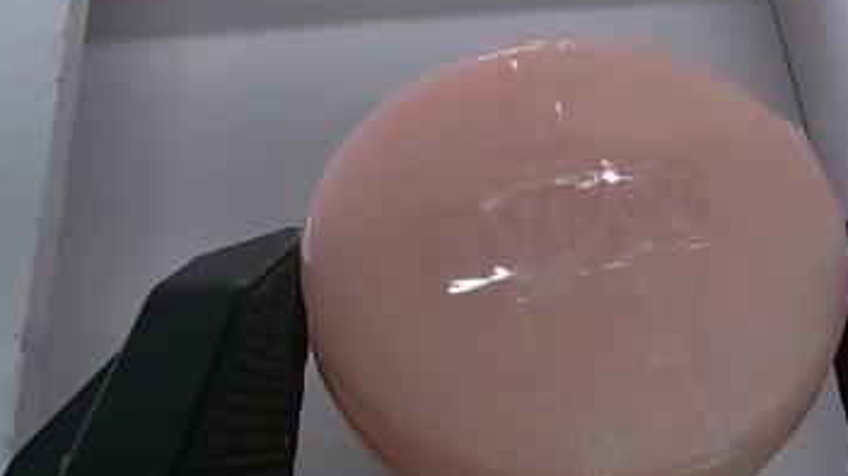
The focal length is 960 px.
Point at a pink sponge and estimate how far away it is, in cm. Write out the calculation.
Position in the image: (576, 281)
Endpoints: (313, 201), (826, 372)
Size in pixels = √((826 − 313)² + (372 − 201)²) = 541 px
Real size ≈ 5.2 cm
Depth = focal length × real size / size in pixels = 960 × 5.2 / 541 = 9.2 cm
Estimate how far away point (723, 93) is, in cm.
10.2
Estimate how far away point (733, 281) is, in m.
0.091
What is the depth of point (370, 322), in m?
0.090
